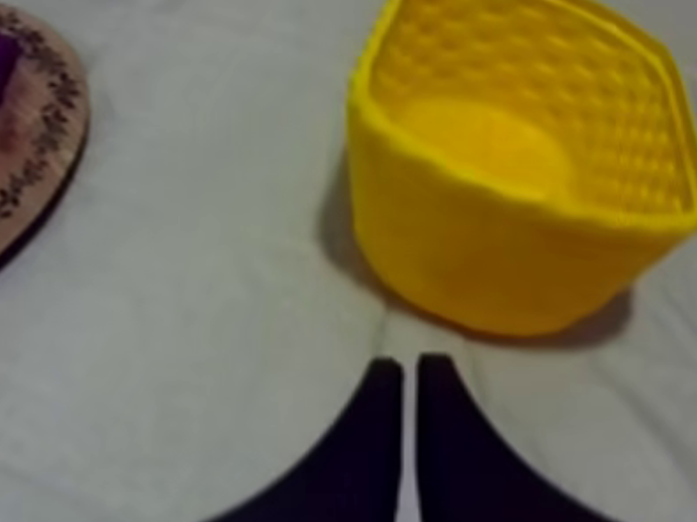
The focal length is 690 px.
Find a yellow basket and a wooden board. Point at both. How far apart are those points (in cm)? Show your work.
Yellow basket: at (588, 210), depth ≈ 27.5 cm
Wooden board: at (4, 171), depth ≈ 32.3 cm
Offset in the image plane ≈ 30.1 cm
Depth offset = 32.3 - 27.5 = 4.8 cm
Total distance = √(offset in the image plane² + depth offset²) = √(30.1² + 4.8²) = 30.5 cm
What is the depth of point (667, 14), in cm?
62.1
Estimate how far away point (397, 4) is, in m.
0.34
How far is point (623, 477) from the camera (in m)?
0.32
